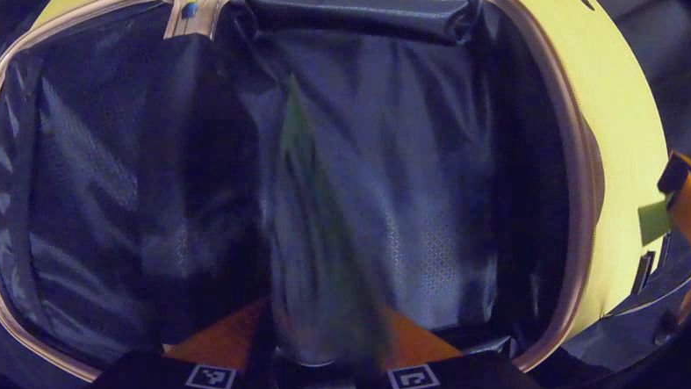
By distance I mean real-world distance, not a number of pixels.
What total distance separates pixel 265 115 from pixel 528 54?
7.89 inches

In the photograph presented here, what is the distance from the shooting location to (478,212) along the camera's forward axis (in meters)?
0.201

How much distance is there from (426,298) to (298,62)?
0.214 meters

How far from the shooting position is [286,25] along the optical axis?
170mm

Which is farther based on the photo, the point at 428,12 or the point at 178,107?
the point at 428,12

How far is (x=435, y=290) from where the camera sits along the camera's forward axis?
0.186m

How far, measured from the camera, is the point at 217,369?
73 millimetres

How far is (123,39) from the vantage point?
12.0cm

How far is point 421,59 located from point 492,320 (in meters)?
0.246

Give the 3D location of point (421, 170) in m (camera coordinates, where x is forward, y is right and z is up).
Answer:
(0.197, 0.056, 0.019)

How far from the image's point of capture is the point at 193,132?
0.117 m

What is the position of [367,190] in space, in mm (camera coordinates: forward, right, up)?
(187, 15, 3)

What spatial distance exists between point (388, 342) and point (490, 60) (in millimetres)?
235

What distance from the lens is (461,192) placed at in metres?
0.201

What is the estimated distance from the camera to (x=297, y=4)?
0.487 ft

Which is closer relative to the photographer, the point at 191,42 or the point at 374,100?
the point at 191,42

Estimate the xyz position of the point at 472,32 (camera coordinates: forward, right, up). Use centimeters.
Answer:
(18.3, 11.4, 15.1)

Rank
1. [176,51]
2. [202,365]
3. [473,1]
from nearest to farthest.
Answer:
1. [202,365]
2. [176,51]
3. [473,1]

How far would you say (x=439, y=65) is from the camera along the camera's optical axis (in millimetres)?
199

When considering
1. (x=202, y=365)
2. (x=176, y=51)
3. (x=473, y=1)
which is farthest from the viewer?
(x=473, y=1)

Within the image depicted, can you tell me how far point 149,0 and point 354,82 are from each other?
17.2 centimetres

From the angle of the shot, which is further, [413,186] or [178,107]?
[413,186]

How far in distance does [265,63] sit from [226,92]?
5.6cm
